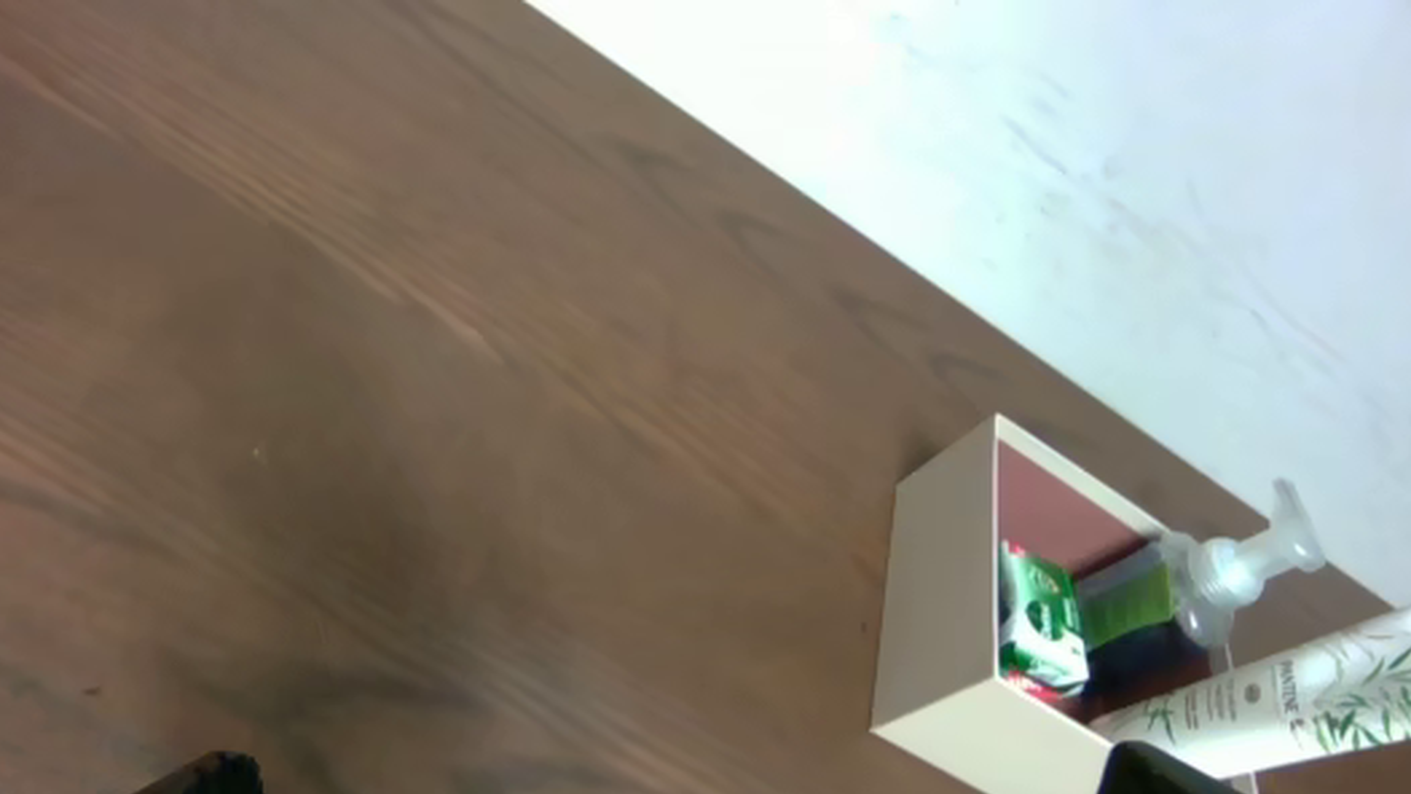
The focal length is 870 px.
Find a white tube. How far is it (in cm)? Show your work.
Pixel: (1366, 688)
Opposite edges: (1267, 659), (1301, 761)
Size in the image = √((1301 - 1267)² + (761 - 659)²) = 108 px
Real size ≈ 5.1 cm
Depth = focal length × real size / size in the image = 870 × 5.1 / 108 = 41.1 cm
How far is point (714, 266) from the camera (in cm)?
61.8
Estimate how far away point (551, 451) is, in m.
0.47
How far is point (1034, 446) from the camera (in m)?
0.54
